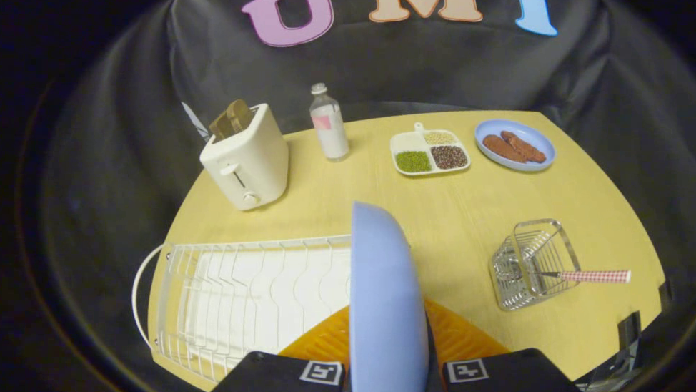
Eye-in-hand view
Along the camera's viewing axis, the spoon at pixel [580, 276] is 132 mm out.
Along the camera's viewing axis, the basket at pixel [532, 263] is 245 mm out.
Along the camera's viewing axis, the black cloth wall at pixel [397, 66] is 651 mm out.
Along the camera's viewing axis, the dish rack at pixel [249, 302] is 312 mm out.
Along the camera's viewing axis, the wooden table at pixel [461, 217] is 350 mm out.
Along the camera's viewing axis, the spot at pixel [422, 149] is 483 mm out.
